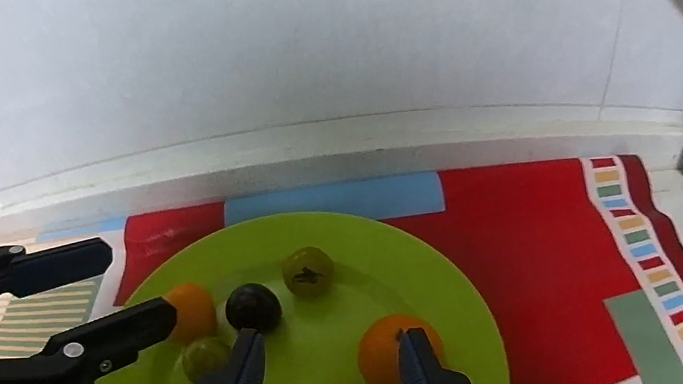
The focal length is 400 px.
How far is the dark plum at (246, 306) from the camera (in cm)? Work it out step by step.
Actual size ≈ 3.2 cm
Edges: (225, 303), (282, 313)
Size in the image = √((282 − 225)² + (313 − 303)²) = 58 px
Depth = focal length × actual size ÷ size in the image = 400 × 3.2 ÷ 58 = 22.1 cm
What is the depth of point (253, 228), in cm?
25.9
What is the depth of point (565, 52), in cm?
23.5
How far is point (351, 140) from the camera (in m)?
0.276
